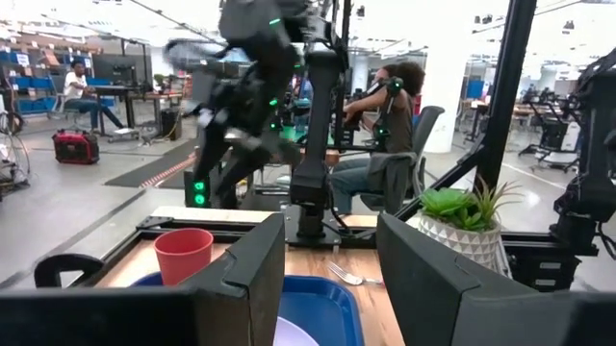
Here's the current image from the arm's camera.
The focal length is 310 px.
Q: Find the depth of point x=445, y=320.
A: 2.5 in
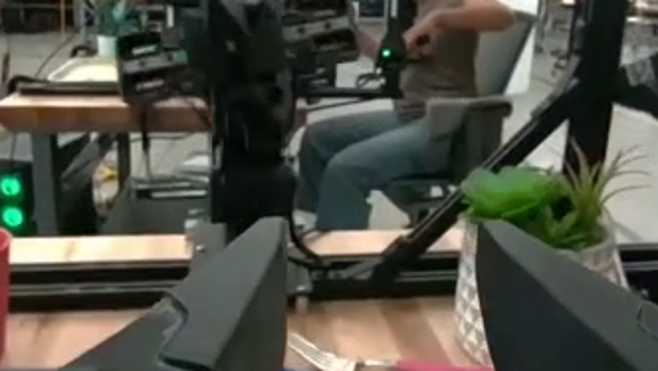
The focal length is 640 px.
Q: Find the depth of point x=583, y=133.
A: 25.6 in
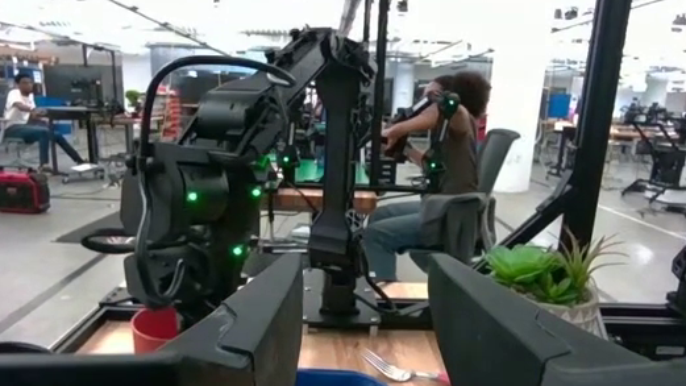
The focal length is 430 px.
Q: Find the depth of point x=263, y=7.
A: 191.3 in
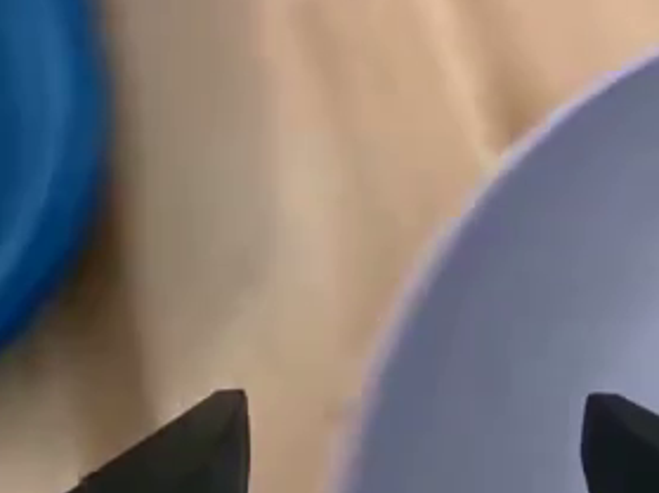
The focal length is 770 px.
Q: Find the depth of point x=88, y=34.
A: 6.6 in
